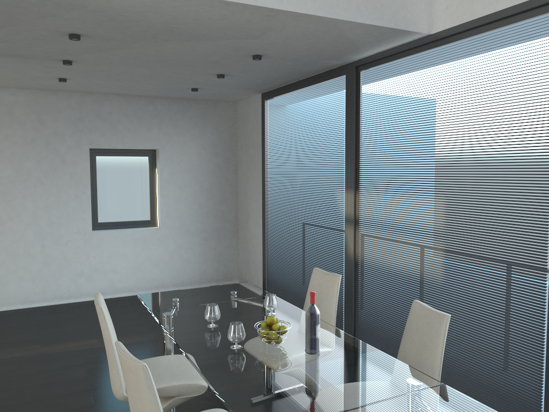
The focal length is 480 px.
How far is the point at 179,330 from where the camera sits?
2.86 m

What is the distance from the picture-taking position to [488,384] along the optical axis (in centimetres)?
319

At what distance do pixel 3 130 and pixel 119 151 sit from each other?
140 cm

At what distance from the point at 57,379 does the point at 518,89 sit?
13.2ft

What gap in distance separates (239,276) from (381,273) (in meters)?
3.34

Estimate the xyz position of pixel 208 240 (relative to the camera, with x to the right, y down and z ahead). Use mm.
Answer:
(-970, 507, 6966)

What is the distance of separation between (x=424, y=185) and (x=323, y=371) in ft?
6.31

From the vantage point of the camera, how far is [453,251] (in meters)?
3.41

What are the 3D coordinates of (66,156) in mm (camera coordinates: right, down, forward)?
(-2648, -630, 6044)

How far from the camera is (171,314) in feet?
10.4

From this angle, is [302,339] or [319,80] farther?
[319,80]

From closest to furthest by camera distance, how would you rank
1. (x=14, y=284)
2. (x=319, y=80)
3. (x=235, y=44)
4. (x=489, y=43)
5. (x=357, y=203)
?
(x=489, y=43), (x=235, y=44), (x=357, y=203), (x=319, y=80), (x=14, y=284)

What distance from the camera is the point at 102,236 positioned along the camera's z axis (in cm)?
631

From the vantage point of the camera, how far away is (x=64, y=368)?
161 inches

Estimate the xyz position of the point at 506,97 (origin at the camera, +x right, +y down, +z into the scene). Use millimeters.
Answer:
(1467, -685, 3001)

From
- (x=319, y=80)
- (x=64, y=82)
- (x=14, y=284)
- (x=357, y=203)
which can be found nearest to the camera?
(x=357, y=203)

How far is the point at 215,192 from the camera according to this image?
22.9 ft

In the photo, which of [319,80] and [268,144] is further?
[268,144]

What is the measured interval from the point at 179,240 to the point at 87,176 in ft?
4.96

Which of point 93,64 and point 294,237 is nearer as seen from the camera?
point 93,64

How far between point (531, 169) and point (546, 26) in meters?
0.83

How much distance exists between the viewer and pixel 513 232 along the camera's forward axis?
2993 millimetres

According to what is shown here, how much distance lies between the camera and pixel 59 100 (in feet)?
19.6
